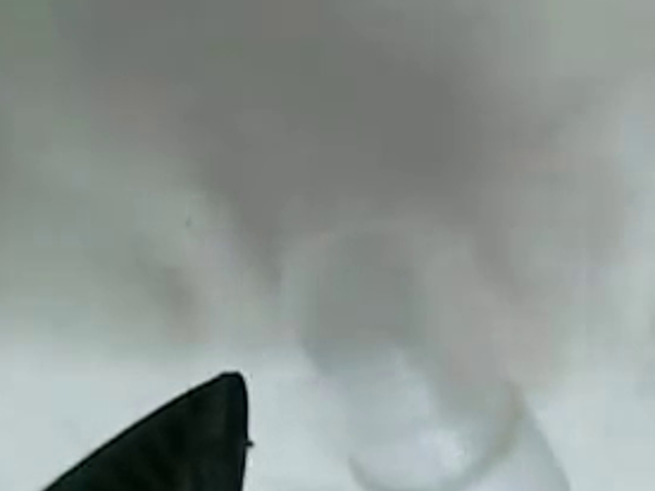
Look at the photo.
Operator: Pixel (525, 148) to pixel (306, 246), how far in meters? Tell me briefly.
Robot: Just about 0.031m.
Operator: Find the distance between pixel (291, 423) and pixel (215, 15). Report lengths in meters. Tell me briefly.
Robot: Estimated: 0.056m.
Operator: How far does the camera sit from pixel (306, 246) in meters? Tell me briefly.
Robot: Close to 0.140m.
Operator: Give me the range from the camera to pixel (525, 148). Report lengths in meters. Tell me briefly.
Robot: 0.139m.
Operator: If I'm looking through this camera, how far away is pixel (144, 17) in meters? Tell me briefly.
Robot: I'd estimate 0.126m.
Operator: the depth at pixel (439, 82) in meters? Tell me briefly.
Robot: Around 0.134m.
